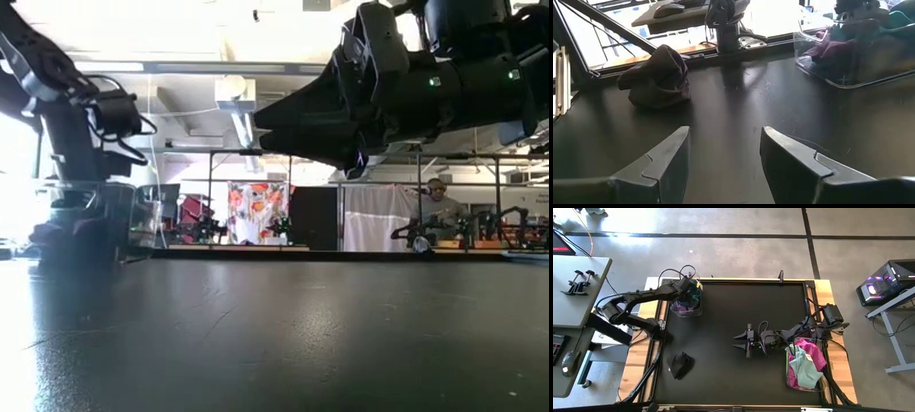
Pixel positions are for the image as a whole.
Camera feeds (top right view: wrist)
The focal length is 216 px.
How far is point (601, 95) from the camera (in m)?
0.469
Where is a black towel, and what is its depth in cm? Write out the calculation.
Location: (657, 77)
Opposite edges: (632, 103), (685, 64)
Size in the image = √((685 − 632)² + (103 − 64)²) = 66 px
Real size ≈ 11.7 cm
Depth = focal length × real size ÷ size in the image = 216 × 11.7 ÷ 66 = 38.3 cm
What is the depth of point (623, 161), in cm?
28.2
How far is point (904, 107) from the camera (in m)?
0.279
